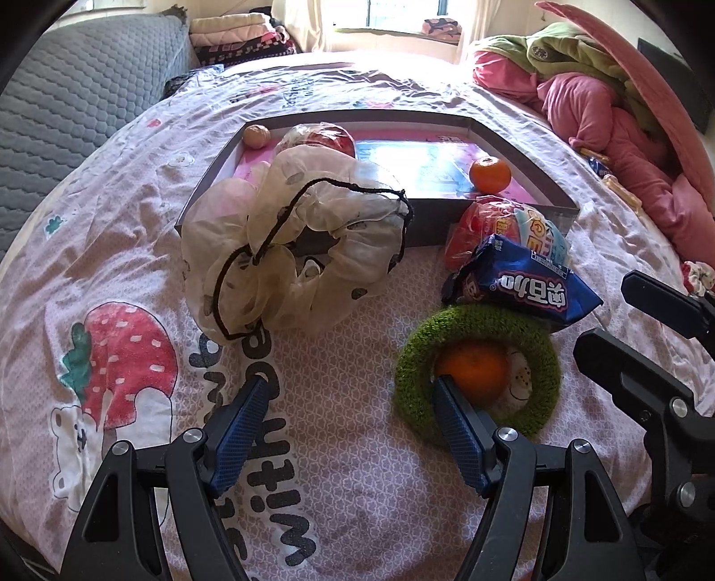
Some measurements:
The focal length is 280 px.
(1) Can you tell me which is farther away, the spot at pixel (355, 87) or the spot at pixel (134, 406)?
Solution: the spot at pixel (355, 87)
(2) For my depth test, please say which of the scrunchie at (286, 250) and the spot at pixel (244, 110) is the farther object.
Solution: the spot at pixel (244, 110)
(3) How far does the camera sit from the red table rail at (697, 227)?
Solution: no red table rail in this image
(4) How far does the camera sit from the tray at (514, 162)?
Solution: approx. 0.234 m
